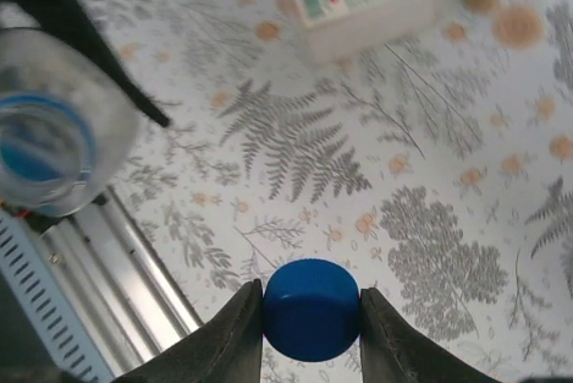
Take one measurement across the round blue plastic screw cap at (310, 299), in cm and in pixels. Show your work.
True size ≈ 3.0 cm
Edge pixels: (310, 260), (310, 361)
Size in pixels = 361 - 260 = 101 px
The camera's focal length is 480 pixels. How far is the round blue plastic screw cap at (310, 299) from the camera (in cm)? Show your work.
Distance = focal length · true size / size in pixels = 480 · 3.0 / 101 = 14.3 cm
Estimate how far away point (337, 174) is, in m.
0.42
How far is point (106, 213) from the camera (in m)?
0.46
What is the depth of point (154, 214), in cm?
44.7
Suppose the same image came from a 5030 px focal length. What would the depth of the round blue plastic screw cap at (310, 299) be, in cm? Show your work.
Distance = focal length · true size / size in pixels = 5030 · 3.0 / 101 = 149.4 cm
